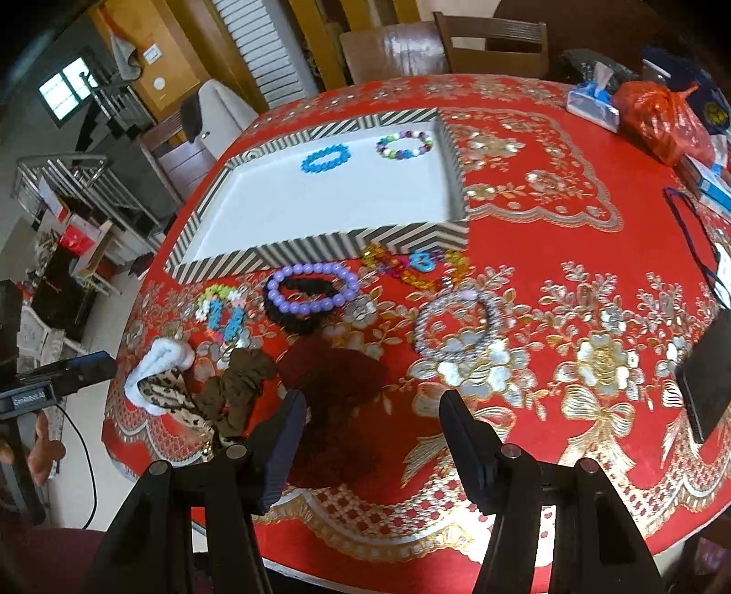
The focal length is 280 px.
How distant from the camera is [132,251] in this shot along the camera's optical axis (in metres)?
1.853

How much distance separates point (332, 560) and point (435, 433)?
0.378ft

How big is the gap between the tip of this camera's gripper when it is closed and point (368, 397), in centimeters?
5.8

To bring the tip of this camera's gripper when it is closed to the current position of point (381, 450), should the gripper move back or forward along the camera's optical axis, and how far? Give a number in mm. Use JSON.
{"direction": "forward", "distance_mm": 39}

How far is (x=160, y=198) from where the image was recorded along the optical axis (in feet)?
5.550

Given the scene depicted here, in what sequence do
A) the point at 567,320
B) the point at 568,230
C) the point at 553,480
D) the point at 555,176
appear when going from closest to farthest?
the point at 553,480 < the point at 567,320 < the point at 568,230 < the point at 555,176

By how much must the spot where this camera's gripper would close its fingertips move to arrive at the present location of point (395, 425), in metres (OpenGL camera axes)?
(0.016, -0.028, -0.044)

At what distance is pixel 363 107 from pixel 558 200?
0.385m

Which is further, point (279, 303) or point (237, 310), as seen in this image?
point (237, 310)

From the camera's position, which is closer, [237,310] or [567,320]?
[567,320]

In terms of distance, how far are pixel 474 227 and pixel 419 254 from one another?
5.9cm

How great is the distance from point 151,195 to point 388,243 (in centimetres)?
248.8

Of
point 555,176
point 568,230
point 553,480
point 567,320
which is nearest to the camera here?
point 553,480

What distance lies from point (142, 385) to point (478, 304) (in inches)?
10.72

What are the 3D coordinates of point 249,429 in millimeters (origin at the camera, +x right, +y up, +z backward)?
(-91, -80, -191)

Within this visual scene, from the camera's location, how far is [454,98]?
0.359 m

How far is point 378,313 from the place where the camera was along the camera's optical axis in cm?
21.2

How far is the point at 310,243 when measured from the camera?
217 mm

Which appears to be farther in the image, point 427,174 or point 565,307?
point 427,174

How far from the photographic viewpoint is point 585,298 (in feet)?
0.566

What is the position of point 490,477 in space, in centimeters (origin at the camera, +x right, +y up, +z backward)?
(3.5, -4.4, -6.7)

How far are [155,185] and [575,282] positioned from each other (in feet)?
8.675

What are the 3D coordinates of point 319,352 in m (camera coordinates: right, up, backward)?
(-0.037, -0.021, -0.208)

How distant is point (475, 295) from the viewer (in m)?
0.198

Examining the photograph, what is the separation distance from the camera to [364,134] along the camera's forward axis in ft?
1.055

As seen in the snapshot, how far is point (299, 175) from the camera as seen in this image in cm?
32.5

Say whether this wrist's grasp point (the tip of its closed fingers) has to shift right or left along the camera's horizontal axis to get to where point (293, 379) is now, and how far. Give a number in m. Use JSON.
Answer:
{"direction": "left", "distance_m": 0.057}
